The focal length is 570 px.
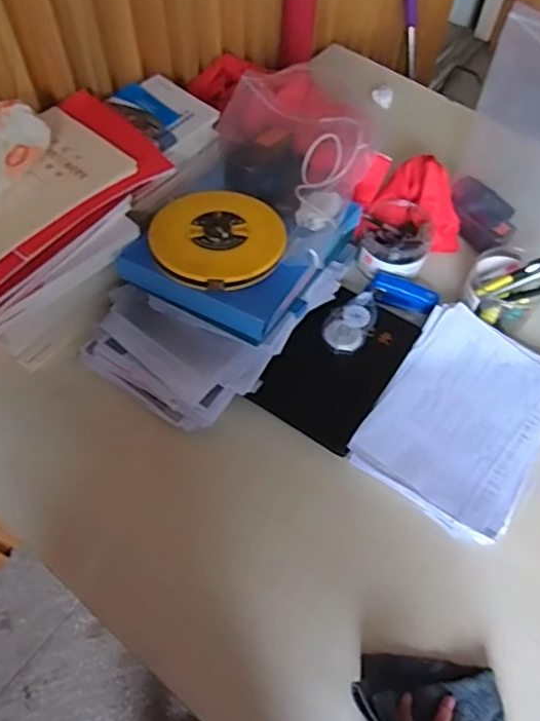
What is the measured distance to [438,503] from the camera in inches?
30.70

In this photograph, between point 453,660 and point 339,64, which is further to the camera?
point 339,64

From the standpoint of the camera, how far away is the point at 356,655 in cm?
68.8

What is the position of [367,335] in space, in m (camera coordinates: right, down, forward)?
(0.150, -0.039, 0.891)

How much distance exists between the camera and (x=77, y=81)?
83.7 cm

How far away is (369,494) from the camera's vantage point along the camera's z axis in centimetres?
77.8

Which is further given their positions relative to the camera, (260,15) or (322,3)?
(322,3)

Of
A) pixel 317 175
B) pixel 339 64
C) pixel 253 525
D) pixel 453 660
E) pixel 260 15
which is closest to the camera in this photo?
pixel 453 660

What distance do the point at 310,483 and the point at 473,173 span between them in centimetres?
63.3

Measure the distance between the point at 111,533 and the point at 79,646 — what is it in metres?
0.807

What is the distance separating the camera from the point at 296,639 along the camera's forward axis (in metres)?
0.707

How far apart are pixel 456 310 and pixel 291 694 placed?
60.1cm

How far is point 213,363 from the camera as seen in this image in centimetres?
83.7

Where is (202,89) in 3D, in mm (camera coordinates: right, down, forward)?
(-120, -482, 1035)

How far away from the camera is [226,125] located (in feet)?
3.024

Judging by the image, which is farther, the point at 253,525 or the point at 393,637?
the point at 253,525

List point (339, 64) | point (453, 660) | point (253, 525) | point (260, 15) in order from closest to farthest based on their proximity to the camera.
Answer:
point (453, 660), point (253, 525), point (260, 15), point (339, 64)

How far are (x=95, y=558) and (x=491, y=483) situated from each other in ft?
1.804

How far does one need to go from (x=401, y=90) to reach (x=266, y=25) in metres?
0.308

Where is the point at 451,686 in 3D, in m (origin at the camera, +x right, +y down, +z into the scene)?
(0.212, 0.382, 0.664)

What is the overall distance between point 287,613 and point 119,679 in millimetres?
841

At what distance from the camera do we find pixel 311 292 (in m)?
0.899

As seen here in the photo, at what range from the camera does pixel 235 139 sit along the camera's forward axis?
3.138ft
